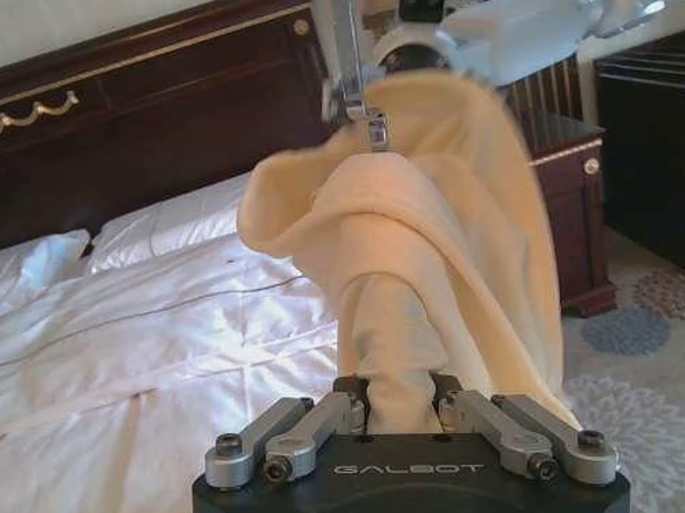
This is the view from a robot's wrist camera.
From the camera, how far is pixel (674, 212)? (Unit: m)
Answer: 1.77 metres.
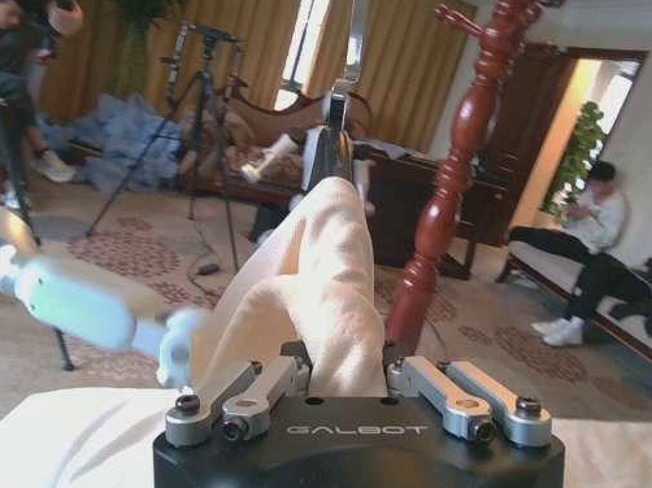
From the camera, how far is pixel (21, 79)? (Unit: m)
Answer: 2.64 metres.
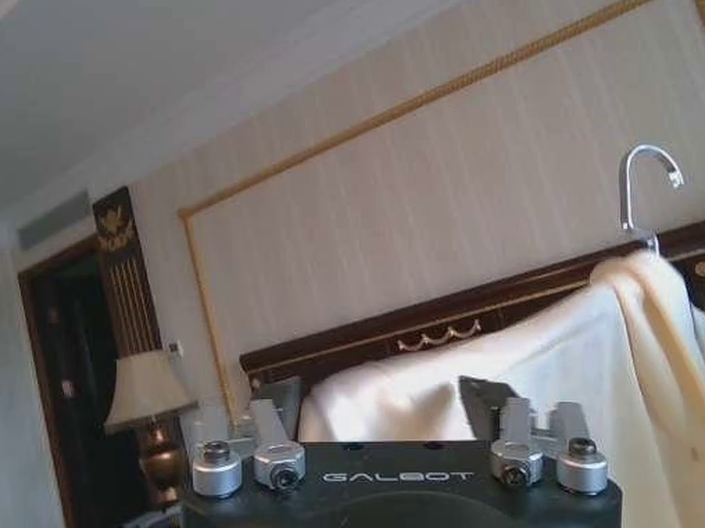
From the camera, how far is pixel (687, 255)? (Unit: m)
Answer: 1.73 metres.
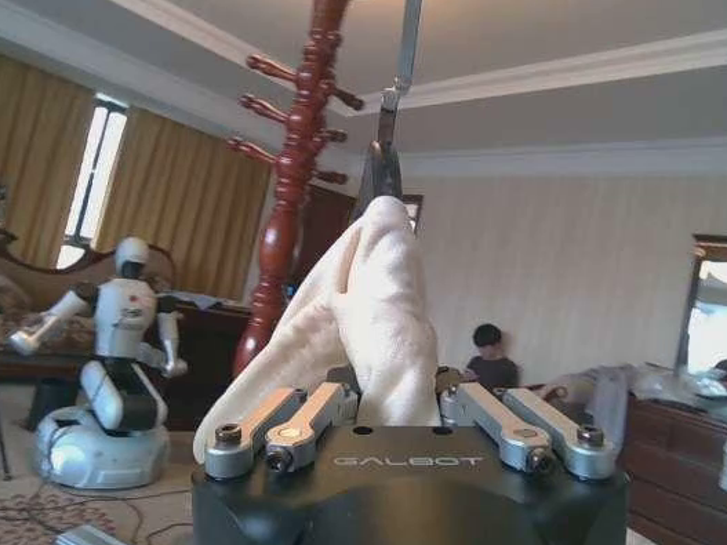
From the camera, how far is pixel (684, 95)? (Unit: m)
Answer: 2.82 metres.
